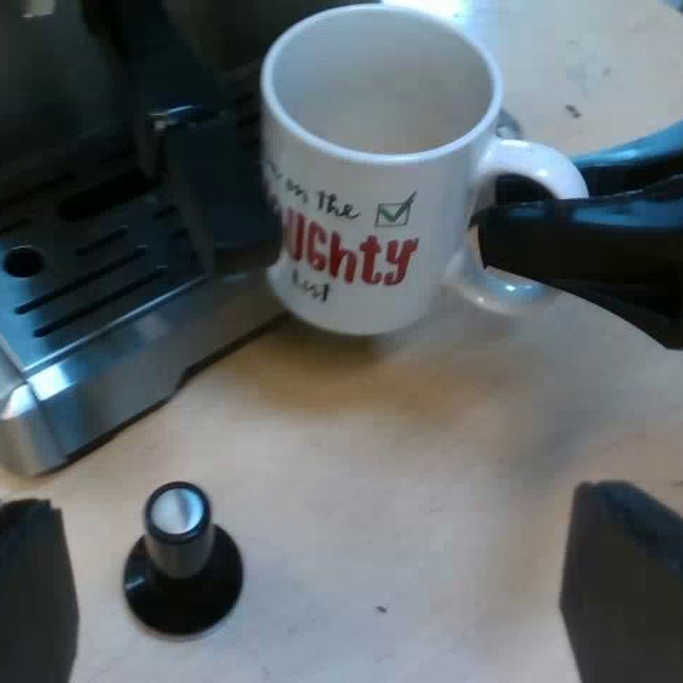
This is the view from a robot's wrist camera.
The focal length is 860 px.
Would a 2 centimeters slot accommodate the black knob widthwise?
no
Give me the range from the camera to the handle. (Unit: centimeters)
28.7 centimeters
